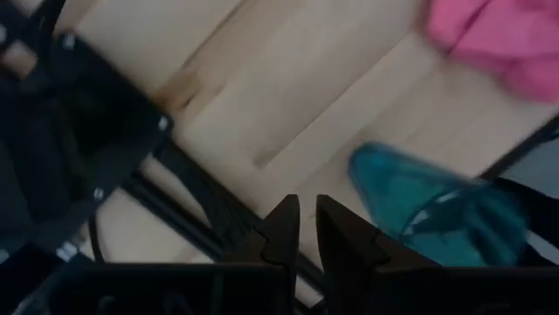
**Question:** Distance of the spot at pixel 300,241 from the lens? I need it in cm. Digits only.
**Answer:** 37.1

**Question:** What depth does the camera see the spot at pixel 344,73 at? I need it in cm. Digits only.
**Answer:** 30.5

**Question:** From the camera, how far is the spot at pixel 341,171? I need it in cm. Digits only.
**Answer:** 34.3

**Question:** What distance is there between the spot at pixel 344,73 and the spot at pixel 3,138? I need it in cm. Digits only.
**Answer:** 27.8

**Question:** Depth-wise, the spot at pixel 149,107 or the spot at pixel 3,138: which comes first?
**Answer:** spot at pixel 3,138

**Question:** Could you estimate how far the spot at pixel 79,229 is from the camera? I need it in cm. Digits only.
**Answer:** 31.5

